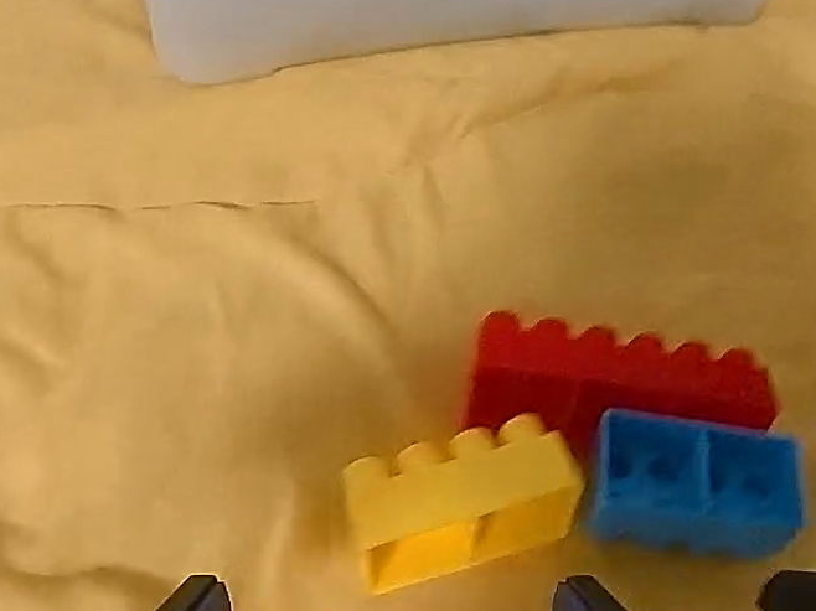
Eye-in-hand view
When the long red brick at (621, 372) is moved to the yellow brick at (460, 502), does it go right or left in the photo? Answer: left
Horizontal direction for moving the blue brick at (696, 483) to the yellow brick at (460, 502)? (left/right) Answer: left
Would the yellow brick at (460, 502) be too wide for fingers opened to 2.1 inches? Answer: nope
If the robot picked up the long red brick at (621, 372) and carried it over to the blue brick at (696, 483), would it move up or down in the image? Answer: down
